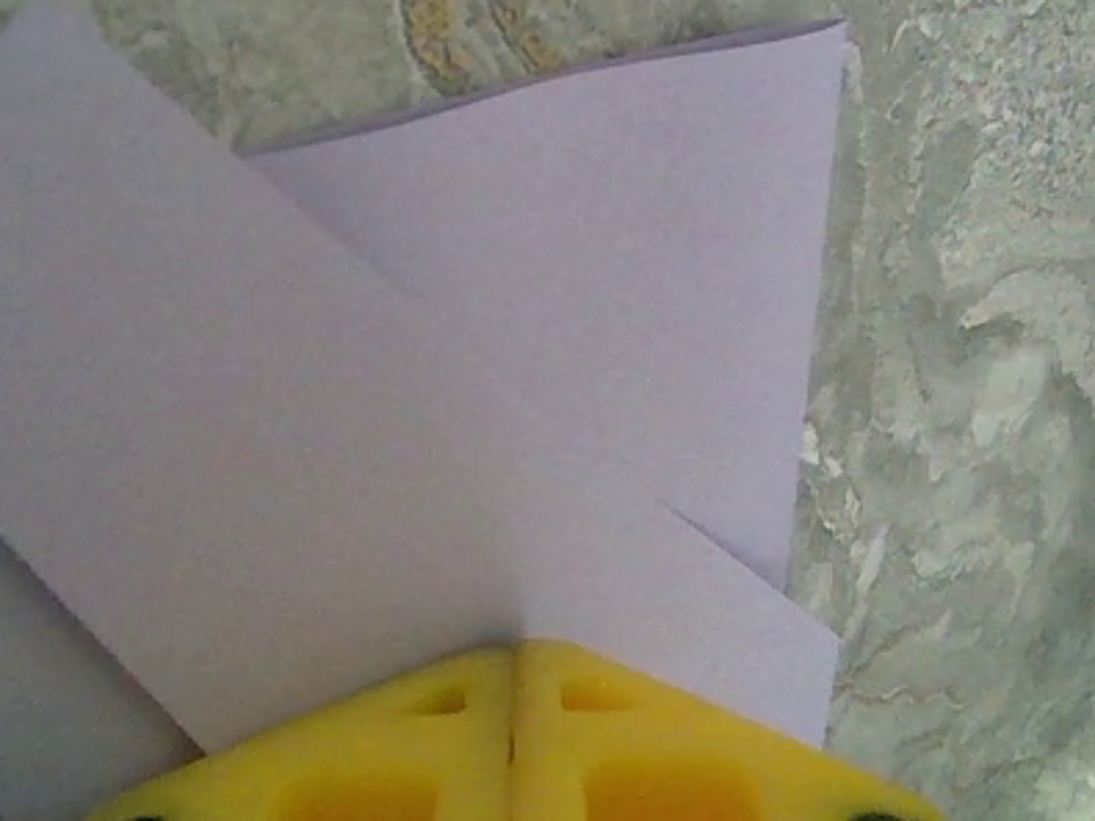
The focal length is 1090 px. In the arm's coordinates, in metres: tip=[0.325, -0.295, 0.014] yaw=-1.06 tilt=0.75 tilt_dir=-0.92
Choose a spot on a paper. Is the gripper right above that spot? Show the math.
Paper: at (241, 454)
Spot straight below the gripper: (497, 702)
Gap right in the picture ≈ -0.023 m
Gap up in the picture ≈ 0.034 m
Picture right, in the arm's axes = (cos(yaw), sin(yaw)) = (cos(-1.06), sin(-1.06)) = (0.489, -0.872)
Picture up, in the arm's axes = (-sin(yaw), cos(yaw)) = (0.872, 0.489)
Move = gap right × picture right + gap up × picture up = -0.023 × (0.489, -0.872) + 0.034 × (0.872, 0.489) = (0.018, 0.037) m
Target = tip + move = (0.325, -0.295) + (0.018, 0.037) = (0.343, -0.258) m
Distance to move = √(0.018² + 0.037²) = 0.041 m
Lined up (within 0.02 m)? 0.041 ≥ 0.02, so no
